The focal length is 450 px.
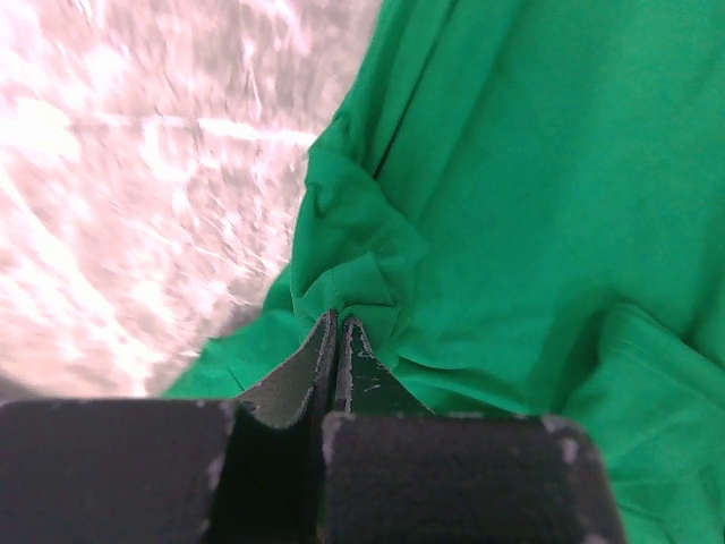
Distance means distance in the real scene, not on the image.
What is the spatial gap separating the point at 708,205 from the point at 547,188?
0.225ft

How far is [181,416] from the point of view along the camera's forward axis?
33 millimetres

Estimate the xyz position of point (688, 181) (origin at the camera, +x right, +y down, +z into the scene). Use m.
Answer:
(0.144, -0.041, 0.193)

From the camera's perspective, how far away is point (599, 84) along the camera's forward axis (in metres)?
0.189

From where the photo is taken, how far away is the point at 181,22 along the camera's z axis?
217mm

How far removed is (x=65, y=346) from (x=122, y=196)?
109 millimetres

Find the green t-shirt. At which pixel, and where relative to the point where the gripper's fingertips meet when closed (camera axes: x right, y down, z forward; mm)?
[510,193], offset (75, -55, 55)

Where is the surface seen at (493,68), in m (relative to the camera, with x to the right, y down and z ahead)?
(0.058, -0.090, 0.192)

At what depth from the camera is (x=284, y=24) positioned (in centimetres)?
20.9

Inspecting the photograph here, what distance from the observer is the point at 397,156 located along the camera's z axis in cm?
20.5

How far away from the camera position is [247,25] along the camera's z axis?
0.696 feet

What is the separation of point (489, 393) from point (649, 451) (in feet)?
0.231

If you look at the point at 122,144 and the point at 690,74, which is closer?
the point at 690,74

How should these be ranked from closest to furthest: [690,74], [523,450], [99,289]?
[523,450] → [690,74] → [99,289]

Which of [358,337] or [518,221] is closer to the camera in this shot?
[358,337]

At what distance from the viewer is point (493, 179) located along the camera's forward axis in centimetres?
20.4

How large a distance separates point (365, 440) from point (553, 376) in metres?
0.214

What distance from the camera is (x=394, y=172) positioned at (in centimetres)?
20.7
